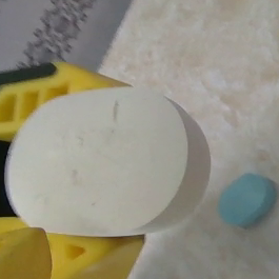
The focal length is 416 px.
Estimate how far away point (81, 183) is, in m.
0.114
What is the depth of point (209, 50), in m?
0.551
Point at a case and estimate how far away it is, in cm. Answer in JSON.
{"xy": [101, 161], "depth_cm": 11.3}
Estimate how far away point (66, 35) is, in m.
0.705
